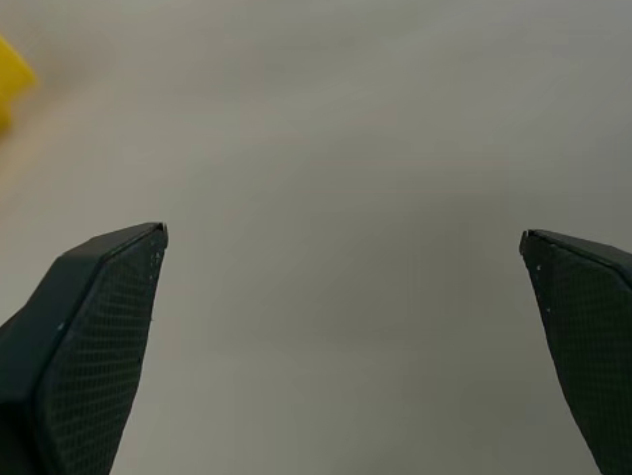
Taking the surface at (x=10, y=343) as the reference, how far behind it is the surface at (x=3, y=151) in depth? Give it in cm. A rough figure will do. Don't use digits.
Eighteen centimetres
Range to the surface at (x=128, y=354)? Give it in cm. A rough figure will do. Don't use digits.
Eight centimetres
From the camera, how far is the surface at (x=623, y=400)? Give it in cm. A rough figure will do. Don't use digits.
Seven centimetres
